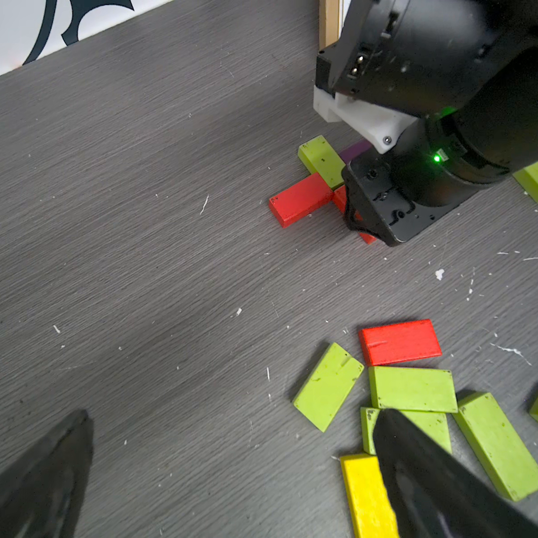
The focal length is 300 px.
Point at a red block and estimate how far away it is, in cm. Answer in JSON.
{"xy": [401, 342], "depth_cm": 24.9}
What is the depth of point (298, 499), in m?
0.227
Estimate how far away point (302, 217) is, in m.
0.311
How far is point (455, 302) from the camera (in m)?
0.271
